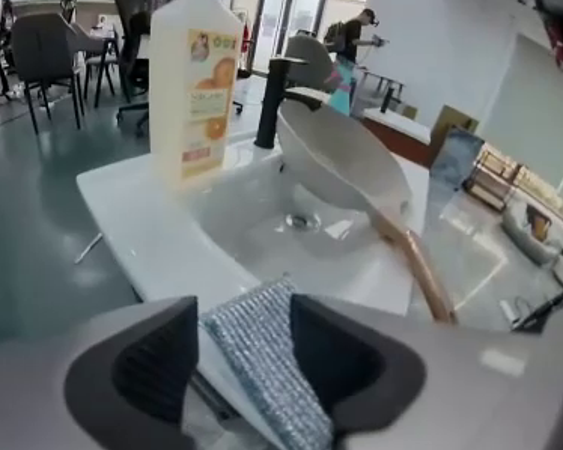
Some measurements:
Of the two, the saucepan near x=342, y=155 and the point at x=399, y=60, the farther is the point at x=399, y=60.
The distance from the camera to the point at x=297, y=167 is 36.0 cm.
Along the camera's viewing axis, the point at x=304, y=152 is 33.0 cm out.
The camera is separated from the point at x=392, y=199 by 43.7 cm.
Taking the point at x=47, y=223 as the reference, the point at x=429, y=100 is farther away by 234.5 cm.
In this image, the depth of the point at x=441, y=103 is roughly 294.5 cm.
